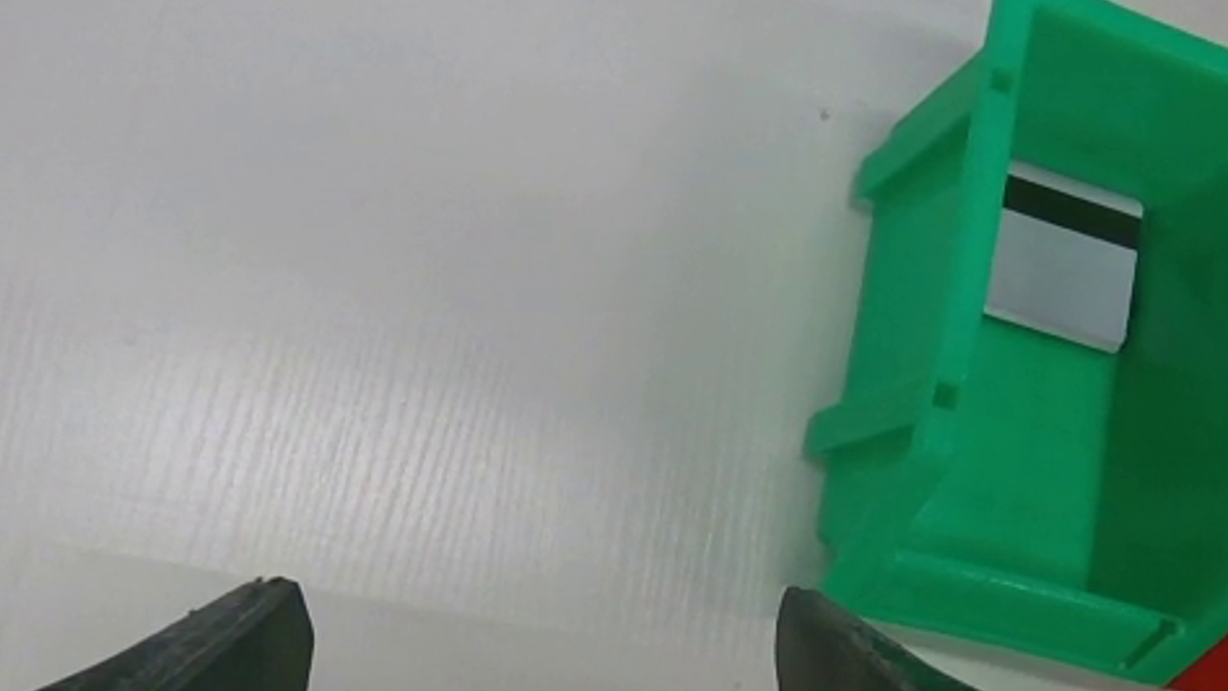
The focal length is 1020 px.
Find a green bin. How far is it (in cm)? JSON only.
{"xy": [1039, 492], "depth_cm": 34.0}
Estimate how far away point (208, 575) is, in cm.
29.0
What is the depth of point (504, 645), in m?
0.304
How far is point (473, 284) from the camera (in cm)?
31.3
